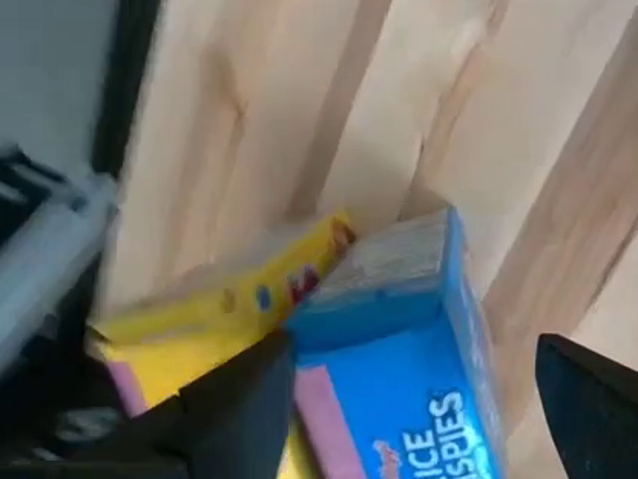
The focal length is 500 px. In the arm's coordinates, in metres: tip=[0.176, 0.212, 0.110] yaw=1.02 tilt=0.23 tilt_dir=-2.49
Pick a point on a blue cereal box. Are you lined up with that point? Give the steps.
Blue cereal box: at (401, 409)
Where the gripper would land: (425, 338)
Gap right in the image ≈ -0.006 m
Gap up in the image ≈ -0.019 m
Image right, in the arm's axes = (cos(yaw), sin(yaw)) = (cos(1.02), sin(1.02)) = (0.523, 0.852)
Image up, in the arm's axes = (-sin(yaw), cos(yaw)) = (-0.852, 0.523)
Move = gap right * image right + gap up * image up = -0.006 * (0.523, 0.852) + (-0.019) * (-0.852, 0.523) = (0.013, -0.015) m
Target = tip + move = (0.176, 0.212) + (0.013, -0.015) = (0.189, 0.197) m
Length of the move = sqrt(0.013^2 + (-0.015)^2) = 0.01985 m
Lined up (within 0.02 m)? 0.01985 < 0.02, so yes
